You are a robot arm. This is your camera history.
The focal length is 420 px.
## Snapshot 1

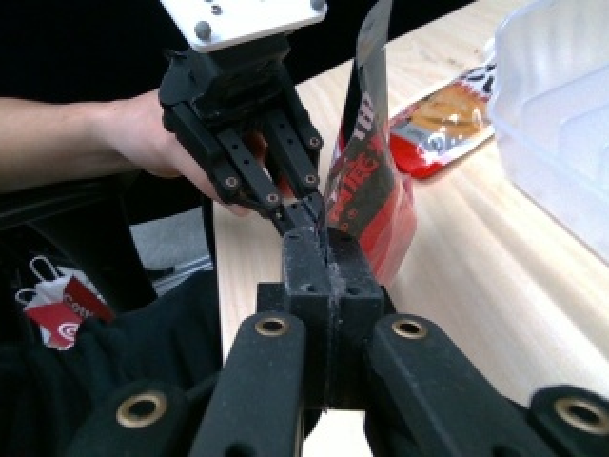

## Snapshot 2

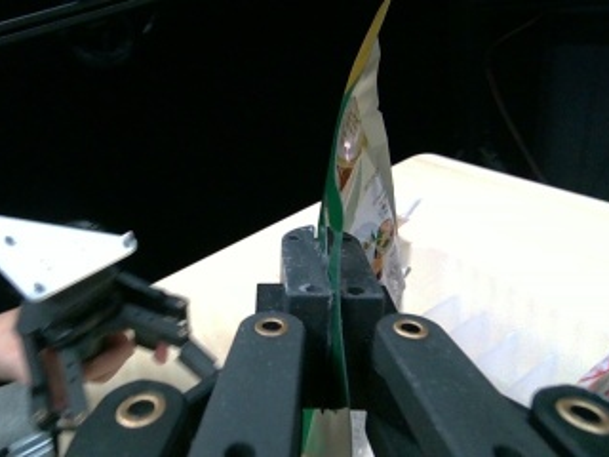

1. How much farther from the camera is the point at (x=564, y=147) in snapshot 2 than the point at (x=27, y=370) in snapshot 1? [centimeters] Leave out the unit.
100.6
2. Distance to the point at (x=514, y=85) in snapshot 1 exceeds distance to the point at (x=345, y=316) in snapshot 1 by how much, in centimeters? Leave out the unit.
17.4
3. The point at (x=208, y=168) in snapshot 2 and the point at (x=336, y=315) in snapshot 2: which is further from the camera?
point at (x=208, y=168) in snapshot 2
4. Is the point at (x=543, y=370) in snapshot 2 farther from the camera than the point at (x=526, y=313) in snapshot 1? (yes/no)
yes
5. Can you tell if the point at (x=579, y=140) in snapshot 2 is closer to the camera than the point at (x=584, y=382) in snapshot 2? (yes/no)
no
